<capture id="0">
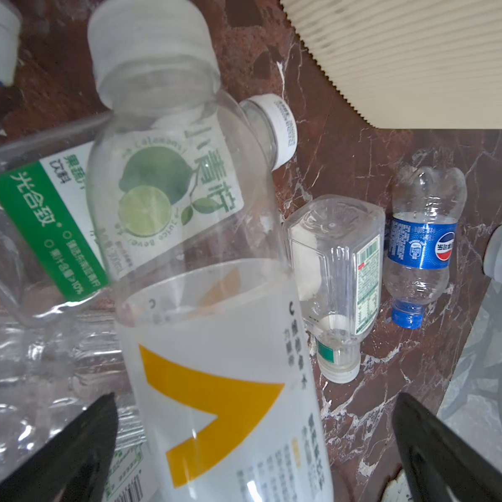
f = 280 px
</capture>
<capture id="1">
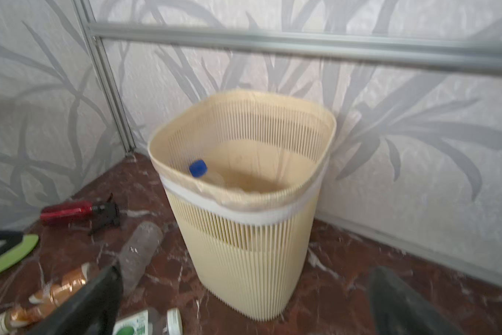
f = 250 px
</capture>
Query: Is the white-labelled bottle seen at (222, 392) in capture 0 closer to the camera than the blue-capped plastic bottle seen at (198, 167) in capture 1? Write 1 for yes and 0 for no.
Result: 1
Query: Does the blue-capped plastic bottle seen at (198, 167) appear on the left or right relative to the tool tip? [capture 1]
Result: left
